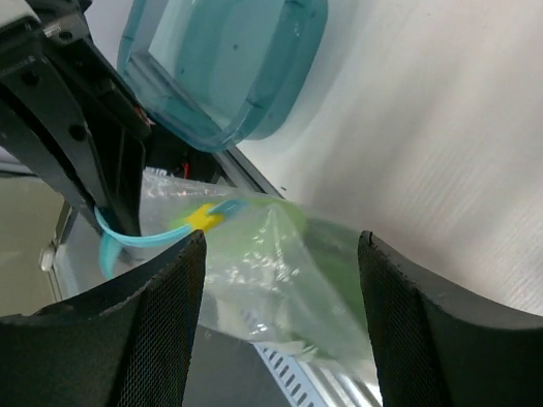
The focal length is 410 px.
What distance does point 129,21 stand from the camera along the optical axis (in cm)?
63.3

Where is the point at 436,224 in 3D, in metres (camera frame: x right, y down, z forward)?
(0.138, 0.018, 0.334)

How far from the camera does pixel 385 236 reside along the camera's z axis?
0.367 metres

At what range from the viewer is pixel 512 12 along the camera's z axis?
303 mm

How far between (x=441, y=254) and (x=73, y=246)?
785 mm

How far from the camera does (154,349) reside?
0.091 meters

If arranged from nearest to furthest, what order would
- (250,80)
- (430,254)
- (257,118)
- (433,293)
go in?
(433,293) → (430,254) → (257,118) → (250,80)

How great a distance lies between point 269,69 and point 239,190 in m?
0.154

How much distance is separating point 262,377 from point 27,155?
0.346 meters

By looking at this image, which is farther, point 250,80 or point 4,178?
point 4,178

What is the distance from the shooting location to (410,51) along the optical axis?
0.362 metres

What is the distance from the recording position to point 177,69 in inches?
25.61

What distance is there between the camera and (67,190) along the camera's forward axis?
0.786ft

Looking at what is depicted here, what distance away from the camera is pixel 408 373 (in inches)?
3.45

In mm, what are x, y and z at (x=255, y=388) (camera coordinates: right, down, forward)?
(-17, 211, 465)

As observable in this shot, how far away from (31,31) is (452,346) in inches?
8.76

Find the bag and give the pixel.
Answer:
(278, 265)

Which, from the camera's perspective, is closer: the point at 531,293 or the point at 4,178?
the point at 531,293
